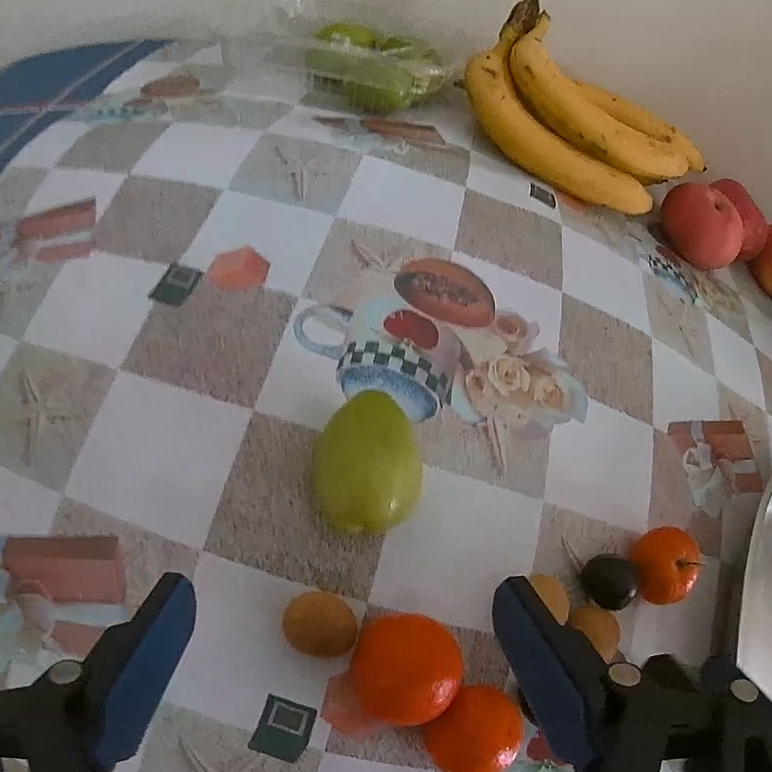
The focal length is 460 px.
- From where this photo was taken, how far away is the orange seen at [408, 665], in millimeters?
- The camera is 132 millimeters from the orange seen at [408, 665].
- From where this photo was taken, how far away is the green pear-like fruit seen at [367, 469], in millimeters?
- The camera is 152 millimeters from the green pear-like fruit seen at [367, 469].
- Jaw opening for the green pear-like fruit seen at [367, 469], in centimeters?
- 3.8 centimeters
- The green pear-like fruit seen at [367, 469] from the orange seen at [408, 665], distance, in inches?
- Just about 2.6 inches.
